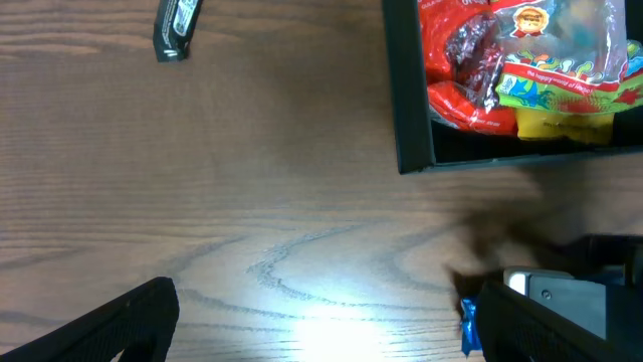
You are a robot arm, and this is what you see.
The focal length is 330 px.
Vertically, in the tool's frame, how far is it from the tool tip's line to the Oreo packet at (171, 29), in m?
up 0.067
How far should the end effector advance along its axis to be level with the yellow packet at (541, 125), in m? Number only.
0.181
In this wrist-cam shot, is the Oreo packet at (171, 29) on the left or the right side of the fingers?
left
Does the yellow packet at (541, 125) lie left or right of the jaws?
right
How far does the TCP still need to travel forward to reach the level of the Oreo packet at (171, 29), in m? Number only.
0.238
